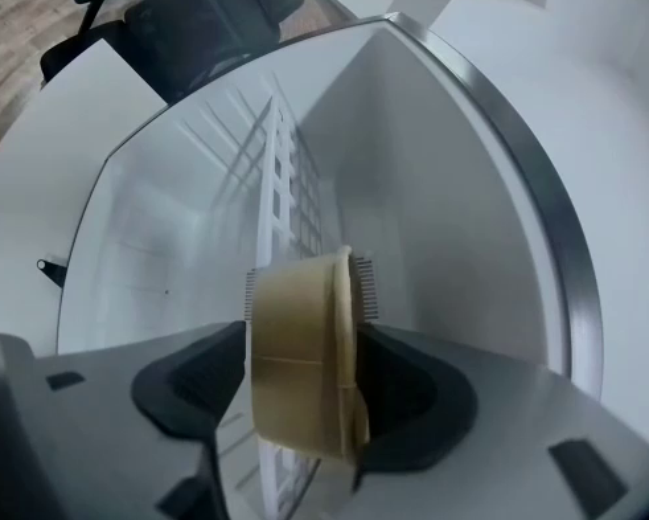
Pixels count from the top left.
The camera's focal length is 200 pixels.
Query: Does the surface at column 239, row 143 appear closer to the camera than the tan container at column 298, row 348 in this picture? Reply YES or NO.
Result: NO
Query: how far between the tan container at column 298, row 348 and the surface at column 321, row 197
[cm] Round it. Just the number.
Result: 25
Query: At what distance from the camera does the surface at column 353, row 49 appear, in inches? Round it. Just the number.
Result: 5
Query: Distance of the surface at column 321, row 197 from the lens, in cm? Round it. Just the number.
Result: 30
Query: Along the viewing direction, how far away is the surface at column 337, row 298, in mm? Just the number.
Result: 85
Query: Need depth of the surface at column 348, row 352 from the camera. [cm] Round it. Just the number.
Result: 8
